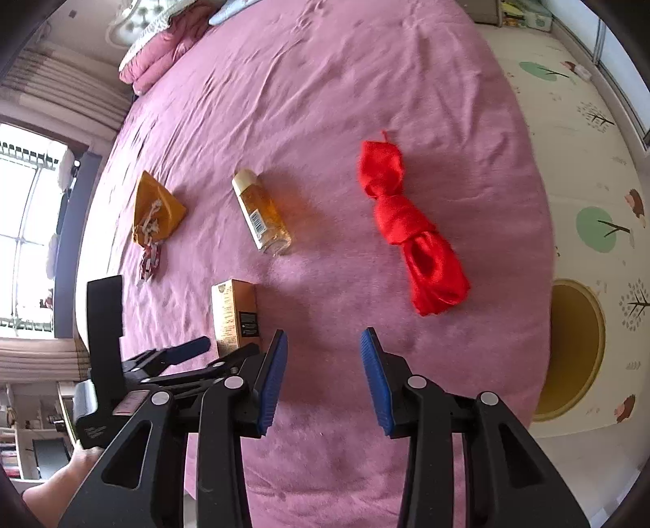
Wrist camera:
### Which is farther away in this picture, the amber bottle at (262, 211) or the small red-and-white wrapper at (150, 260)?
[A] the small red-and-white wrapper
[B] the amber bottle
[A] the small red-and-white wrapper

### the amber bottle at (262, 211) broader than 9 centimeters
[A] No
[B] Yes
[A] No

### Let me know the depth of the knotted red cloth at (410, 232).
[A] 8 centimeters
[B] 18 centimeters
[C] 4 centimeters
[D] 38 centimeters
[B] 18 centimeters

